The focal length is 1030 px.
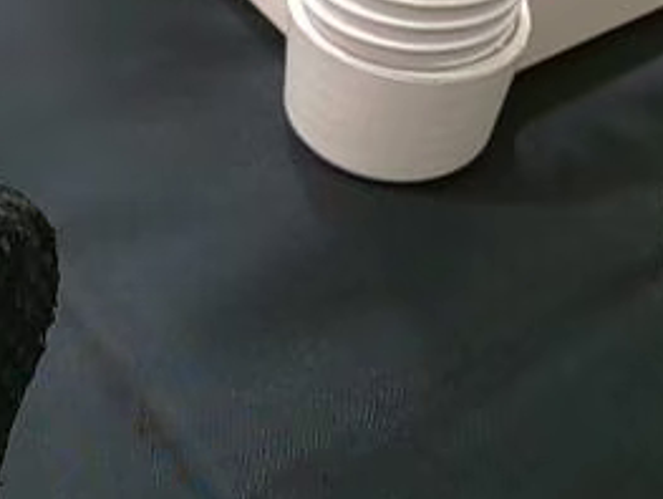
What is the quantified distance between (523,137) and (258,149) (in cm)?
6.0

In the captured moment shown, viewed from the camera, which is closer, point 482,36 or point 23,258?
point 23,258

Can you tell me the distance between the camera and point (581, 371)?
0.193m

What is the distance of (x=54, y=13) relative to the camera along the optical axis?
9.63 inches

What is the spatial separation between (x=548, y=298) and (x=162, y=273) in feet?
0.245

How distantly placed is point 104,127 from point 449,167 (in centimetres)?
7.5

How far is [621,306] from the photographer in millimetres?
204

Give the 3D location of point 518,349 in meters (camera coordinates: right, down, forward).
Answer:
(0.035, 0.018, 0.195)

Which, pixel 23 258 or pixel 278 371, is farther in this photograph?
pixel 278 371

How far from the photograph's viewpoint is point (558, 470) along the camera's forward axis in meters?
0.179

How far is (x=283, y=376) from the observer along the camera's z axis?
0.185 metres

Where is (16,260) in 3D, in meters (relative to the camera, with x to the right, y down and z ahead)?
(-0.028, 0.001, 0.090)

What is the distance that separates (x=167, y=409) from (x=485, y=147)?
9.4cm

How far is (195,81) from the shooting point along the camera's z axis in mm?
234

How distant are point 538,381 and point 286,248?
0.054 meters

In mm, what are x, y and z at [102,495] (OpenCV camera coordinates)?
(-37, 39, 168)

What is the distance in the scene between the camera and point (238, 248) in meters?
0.203

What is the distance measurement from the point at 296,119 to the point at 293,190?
0.019 meters

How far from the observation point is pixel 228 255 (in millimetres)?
202

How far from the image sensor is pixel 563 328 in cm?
19.9
